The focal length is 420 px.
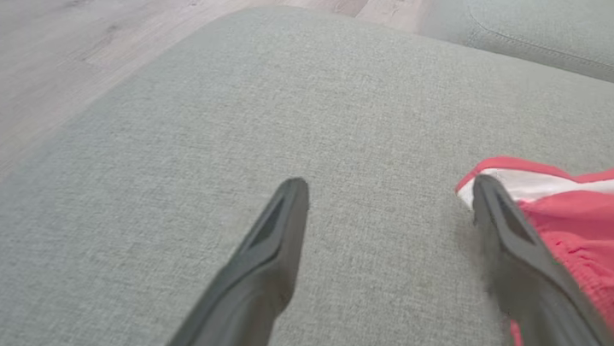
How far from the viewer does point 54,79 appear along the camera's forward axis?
3.084ft

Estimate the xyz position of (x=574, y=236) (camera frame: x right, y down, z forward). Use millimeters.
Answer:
(125, 31, 178)

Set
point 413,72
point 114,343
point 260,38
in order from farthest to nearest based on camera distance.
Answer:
point 260,38, point 413,72, point 114,343

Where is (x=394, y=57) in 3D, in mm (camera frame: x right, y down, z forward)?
(79, -105, 368)

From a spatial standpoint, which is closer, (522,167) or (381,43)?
(522,167)

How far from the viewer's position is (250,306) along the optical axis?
2.95 inches

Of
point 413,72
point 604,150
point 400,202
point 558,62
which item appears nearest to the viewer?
point 400,202

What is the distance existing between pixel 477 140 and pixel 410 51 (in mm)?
147

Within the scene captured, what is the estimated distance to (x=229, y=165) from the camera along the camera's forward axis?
252 millimetres

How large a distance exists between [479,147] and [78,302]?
0.235m

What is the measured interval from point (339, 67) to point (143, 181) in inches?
7.00

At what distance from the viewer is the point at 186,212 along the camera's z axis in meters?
0.227

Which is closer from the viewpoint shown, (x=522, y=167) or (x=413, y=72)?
(x=522, y=167)

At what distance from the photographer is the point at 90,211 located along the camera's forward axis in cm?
23.1

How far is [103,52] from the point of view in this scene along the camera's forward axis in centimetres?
103.2

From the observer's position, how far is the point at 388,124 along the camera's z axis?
0.285m

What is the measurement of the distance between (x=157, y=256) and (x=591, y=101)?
14.43 inches

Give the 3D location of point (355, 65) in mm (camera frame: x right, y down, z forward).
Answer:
(41, -92, 350)

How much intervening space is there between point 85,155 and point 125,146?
0.022 meters

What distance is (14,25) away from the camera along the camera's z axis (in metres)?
1.087

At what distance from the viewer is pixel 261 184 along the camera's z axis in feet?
0.789

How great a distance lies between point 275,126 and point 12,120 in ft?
2.475
